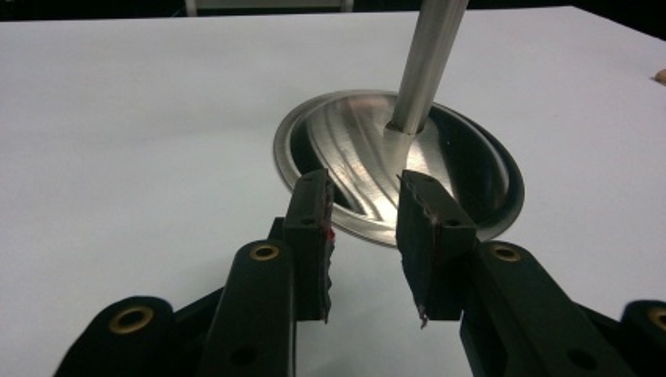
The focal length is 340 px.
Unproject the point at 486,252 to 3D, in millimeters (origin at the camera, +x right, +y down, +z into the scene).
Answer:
(33, 14, 73)

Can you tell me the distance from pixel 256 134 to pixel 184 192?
0.195 feet

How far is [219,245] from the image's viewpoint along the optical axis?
14.4cm

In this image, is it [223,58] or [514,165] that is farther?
[223,58]

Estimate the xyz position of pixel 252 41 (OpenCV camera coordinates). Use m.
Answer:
(-0.073, -0.132, 0.305)

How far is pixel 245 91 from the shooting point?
24.0 cm

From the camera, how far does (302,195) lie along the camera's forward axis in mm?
87

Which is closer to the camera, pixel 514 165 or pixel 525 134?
pixel 514 165

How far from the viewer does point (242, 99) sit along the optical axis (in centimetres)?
23.2

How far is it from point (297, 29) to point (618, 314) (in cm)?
33.2

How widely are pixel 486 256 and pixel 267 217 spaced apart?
107 millimetres

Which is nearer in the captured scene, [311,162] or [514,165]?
[311,162]

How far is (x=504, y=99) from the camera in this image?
0.924 feet

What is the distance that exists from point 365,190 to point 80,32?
28.2 centimetres

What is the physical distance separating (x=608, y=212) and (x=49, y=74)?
0.359 m

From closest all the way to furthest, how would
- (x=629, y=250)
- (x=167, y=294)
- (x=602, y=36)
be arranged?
(x=167, y=294) → (x=629, y=250) → (x=602, y=36)

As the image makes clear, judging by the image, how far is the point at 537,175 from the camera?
0.209m

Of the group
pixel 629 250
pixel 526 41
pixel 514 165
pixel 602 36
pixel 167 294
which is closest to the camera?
pixel 167 294

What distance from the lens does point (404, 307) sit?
0.438ft

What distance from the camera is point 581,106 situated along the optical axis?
0.958 feet

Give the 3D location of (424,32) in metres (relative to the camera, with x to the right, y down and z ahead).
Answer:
(0.042, -0.072, 0.157)

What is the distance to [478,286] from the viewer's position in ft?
0.228

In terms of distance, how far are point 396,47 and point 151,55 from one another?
0.220 meters
